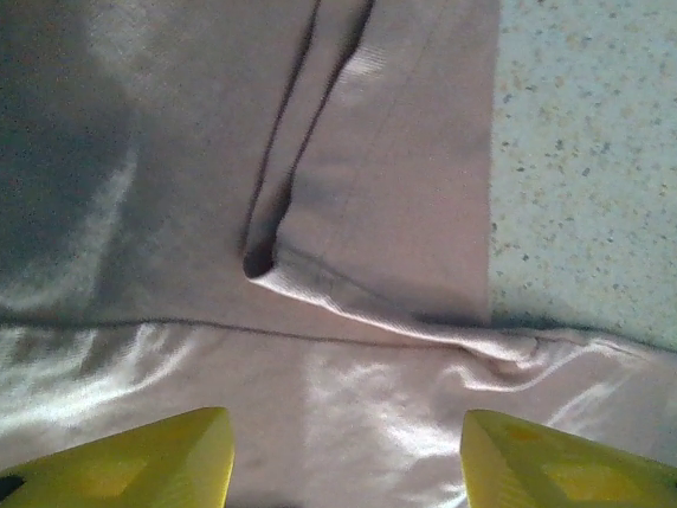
Q1. How far does the camera sit from the spot at column 245, row 424 (millimeters)? Number only.
A1. 152

Q2. What depth would a depth sensor at the camera report for the spot at column 246, row 496 (millimeters)? Number only.
A2. 166

Q3. What's nearer the camera in this picture, the spot at column 128, row 128 or the spot at column 123, row 449?
A3. spot at column 123, row 449

Q4. Who's closer to the camera, the spot at column 171, row 443 or the spot at column 523, row 11?
A4. spot at column 171, row 443

Q5. The spot at column 246, row 496 from the spot at column 128, row 128, distance (millimeters)? Number only.
A5. 134

Q6. I'd like the distance from the camera to the spot at column 150, row 25. Answer in millimeters. Number only.
A6. 98

